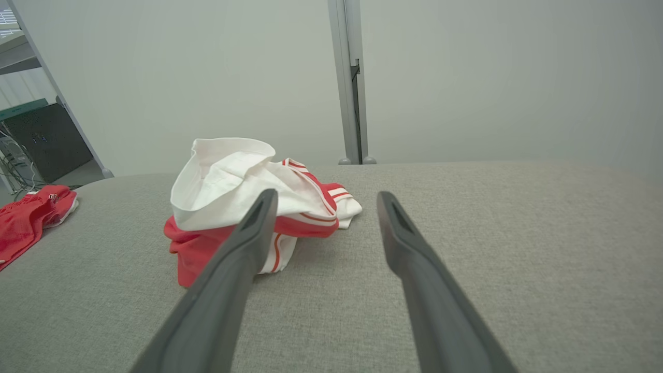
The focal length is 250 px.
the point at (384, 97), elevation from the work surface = 4.6 centimetres
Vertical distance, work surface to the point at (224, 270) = 13.4 centimetres
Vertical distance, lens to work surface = 18.4 centimetres
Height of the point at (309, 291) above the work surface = 0.0 centimetres
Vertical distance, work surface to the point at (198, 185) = 10.7 centimetres
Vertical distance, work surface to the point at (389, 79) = 8.7 centimetres
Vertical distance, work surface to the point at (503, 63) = 9.9 centimetres
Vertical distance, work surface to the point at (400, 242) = 12.6 centimetres
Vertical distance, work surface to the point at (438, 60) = 11.6 centimetres
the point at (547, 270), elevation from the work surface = 0.0 centimetres
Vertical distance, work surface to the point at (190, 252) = 5.8 centimetres
